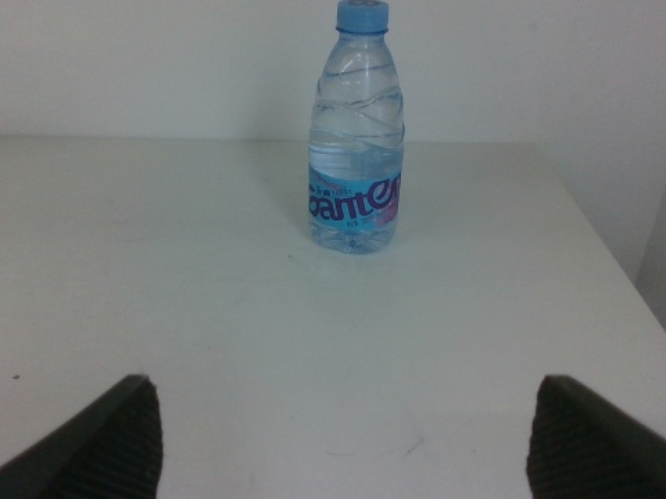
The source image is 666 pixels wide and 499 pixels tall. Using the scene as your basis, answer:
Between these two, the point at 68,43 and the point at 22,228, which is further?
the point at 68,43

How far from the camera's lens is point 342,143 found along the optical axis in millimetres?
414

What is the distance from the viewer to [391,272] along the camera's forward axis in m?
0.44

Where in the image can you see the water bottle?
(357,132)

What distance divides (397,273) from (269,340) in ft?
0.37

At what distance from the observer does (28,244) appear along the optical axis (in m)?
0.46

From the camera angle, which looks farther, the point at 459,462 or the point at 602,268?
the point at 602,268

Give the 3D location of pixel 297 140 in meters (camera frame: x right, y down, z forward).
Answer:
(-0.037, -0.113, 0.648)

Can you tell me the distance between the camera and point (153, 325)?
15.11 inches

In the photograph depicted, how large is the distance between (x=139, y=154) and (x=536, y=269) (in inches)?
15.18

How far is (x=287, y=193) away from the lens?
21.51 inches

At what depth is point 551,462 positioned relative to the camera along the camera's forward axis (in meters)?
0.11

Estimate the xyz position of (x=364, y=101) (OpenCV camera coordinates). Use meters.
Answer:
(0.020, -0.094, 0.400)

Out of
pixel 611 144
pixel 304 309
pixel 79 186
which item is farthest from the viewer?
pixel 611 144

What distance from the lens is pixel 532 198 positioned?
1.790 ft

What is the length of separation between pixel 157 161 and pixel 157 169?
0.75 inches

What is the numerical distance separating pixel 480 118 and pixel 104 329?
42.2 cm

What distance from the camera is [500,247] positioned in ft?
1.55
